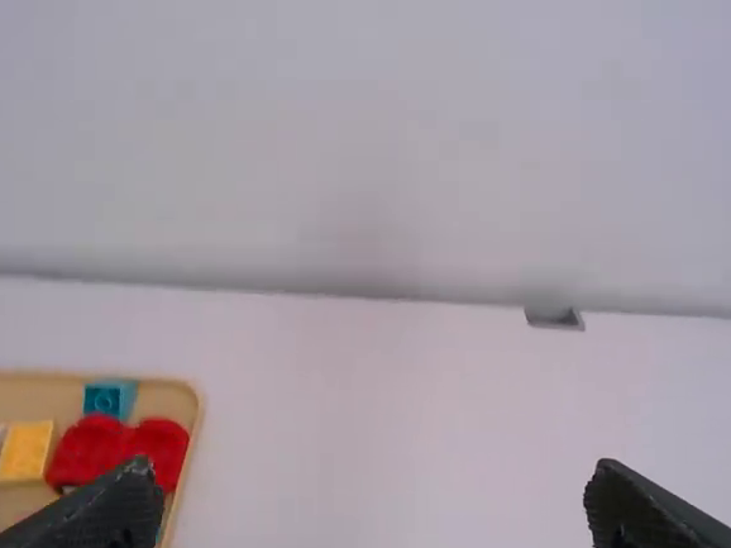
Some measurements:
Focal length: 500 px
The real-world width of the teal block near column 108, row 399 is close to 28mm.
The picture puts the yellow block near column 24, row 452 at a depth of 376mm.
